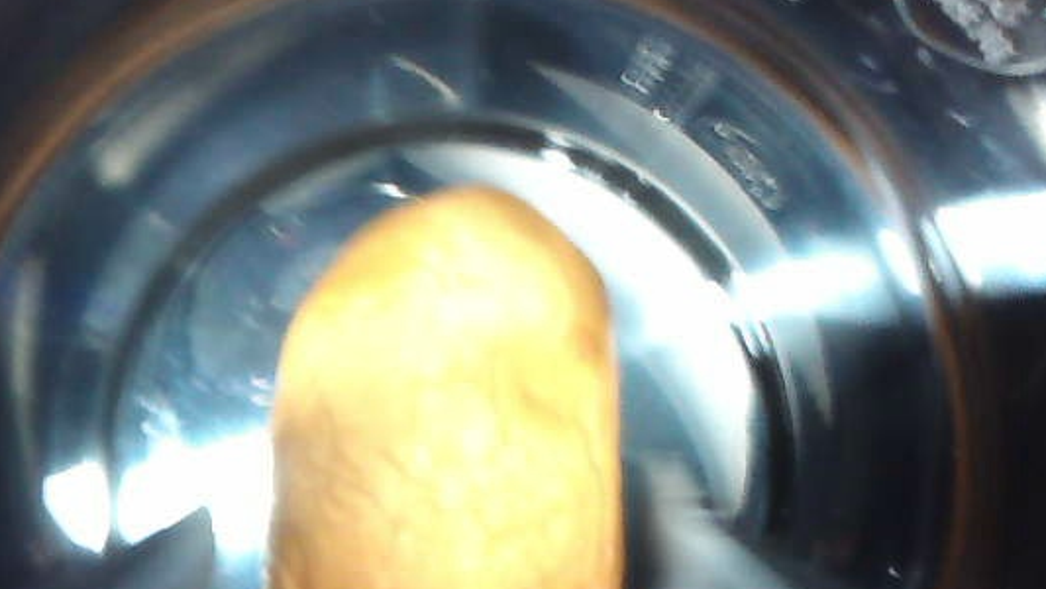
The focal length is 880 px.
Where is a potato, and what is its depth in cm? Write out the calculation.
Location: (442, 483)
Endpoints: (273, 493), (621, 493)
Size in the image = 621 - 273 = 348 px
Actual size ~ 4.4 cm
Depth = focal length * actual size / size in the image = 880 * 4.4 / 348 = 11.1 cm
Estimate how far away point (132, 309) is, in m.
0.183
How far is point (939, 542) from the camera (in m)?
0.147
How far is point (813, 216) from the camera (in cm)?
15.6
